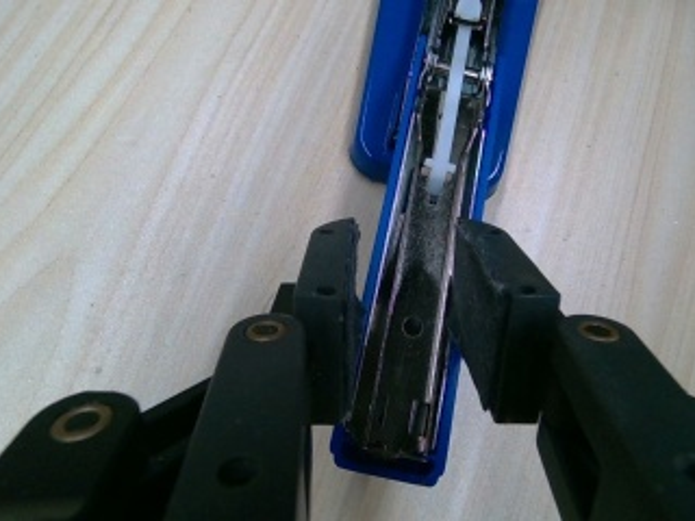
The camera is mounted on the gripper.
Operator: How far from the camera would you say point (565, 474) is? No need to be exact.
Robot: About 68 millimeters from the camera.
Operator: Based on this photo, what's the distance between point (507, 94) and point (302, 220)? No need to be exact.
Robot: Close to 79 millimeters.
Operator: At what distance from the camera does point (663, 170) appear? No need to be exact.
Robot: Looks like 162 millimeters.
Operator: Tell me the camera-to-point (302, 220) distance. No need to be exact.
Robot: Approximately 148 millimeters.
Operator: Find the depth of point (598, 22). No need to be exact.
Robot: 178 millimeters.
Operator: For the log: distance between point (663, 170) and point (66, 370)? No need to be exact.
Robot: About 202 millimeters apart.
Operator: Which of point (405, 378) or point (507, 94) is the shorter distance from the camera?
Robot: point (405, 378)
